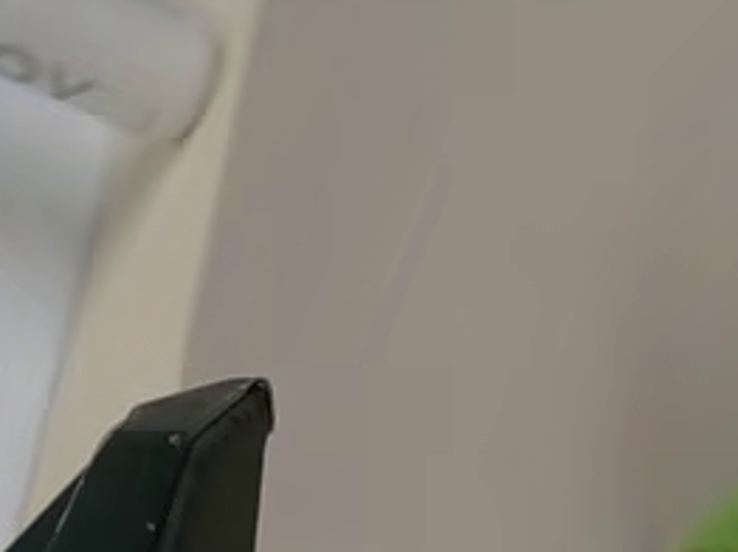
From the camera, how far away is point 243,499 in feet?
0.28

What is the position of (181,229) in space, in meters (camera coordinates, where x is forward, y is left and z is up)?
(0.588, 0.096, 0.023)

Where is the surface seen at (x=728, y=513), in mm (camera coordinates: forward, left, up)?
(199, -66, -44)

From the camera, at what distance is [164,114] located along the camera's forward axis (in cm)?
59.8

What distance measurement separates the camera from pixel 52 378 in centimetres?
65.4

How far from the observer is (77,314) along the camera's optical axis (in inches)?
26.52

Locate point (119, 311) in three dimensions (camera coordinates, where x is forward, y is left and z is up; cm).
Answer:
(63.0, 13.7, -2.1)

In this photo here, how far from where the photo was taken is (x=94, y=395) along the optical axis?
61.2 centimetres

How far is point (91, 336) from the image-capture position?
2.169ft

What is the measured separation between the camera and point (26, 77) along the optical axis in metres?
0.56

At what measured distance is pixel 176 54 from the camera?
0.58m

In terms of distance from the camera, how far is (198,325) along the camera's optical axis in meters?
0.52
